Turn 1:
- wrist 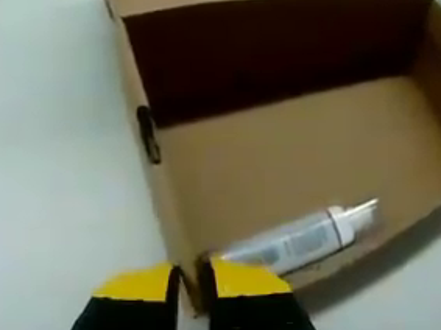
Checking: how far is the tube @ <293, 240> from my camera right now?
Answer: Approximately 183 mm.
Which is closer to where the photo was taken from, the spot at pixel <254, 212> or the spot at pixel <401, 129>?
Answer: The spot at pixel <254, 212>.
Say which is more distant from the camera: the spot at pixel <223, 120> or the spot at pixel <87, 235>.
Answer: The spot at pixel <223, 120>.
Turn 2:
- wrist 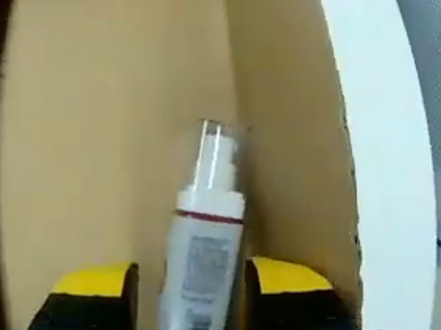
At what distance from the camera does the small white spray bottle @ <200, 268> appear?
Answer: Approximately 108 mm.
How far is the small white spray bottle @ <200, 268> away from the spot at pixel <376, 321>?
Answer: Approximately 142 mm.
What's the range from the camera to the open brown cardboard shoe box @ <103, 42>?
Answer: Approximately 155 mm.
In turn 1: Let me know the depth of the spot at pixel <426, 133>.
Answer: Approximately 271 mm.
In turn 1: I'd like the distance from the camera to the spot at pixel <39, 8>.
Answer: Approximately 272 mm.
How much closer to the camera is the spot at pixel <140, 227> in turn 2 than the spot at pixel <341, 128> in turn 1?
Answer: 108 mm.
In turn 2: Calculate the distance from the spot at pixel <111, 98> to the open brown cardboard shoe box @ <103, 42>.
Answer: Approximately 32 mm.
